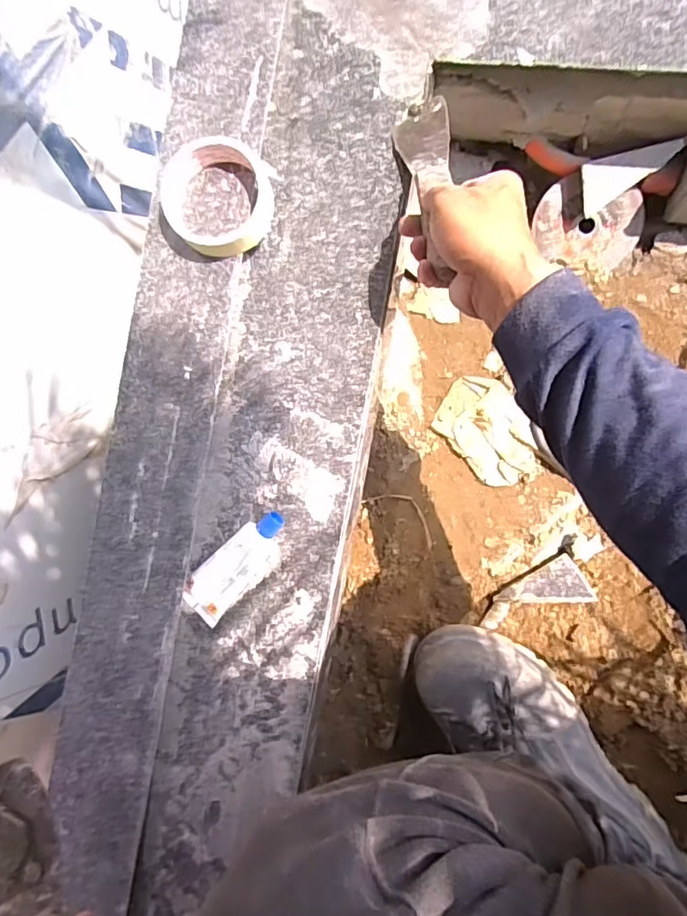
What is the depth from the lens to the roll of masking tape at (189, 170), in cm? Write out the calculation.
Edge pixels: (216, 135), (216, 259)
Physical size across the view ≈ 10.0 cm
Size in pixels = 259 − 135 = 124 px
Focal length ≈ 530 px
Depth = focal length × physical size / size in pixels = 530 × 10.0 / 124 = 42.7 cm
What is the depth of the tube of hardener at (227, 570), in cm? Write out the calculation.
Edge pixels: (186, 609), (283, 518)
Physical size across the view ≈ 11.0 cm
Size in pixels = √((283 − 186)² + (609 − 518)²) = 133 px
Depth = focal length × physical size / size in pixels = 530 × 11.0 / 133 = 43.8 cm
